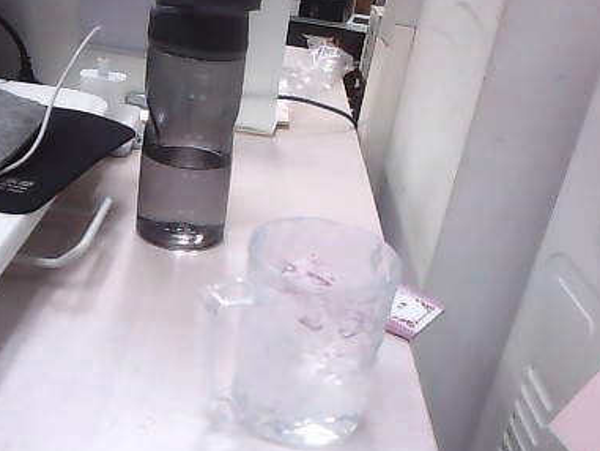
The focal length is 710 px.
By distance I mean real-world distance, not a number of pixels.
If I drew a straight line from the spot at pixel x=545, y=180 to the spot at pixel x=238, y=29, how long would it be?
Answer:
It's about 9.7 inches.
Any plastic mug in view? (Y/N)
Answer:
Y
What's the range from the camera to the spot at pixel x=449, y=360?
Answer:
23.5 inches or so.
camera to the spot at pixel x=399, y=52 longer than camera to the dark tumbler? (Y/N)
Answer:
Y
